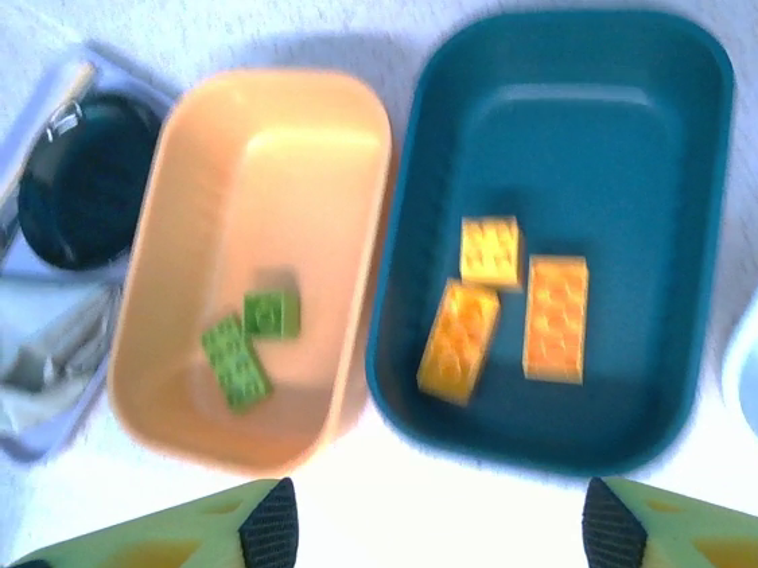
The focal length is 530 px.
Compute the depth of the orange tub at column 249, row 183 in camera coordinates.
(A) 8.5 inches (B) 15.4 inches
(B) 15.4 inches
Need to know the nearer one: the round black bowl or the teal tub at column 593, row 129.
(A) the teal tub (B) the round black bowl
(A) the teal tub
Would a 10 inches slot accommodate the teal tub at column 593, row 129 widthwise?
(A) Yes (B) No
(A) Yes
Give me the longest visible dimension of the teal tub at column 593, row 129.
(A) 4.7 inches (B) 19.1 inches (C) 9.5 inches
(C) 9.5 inches
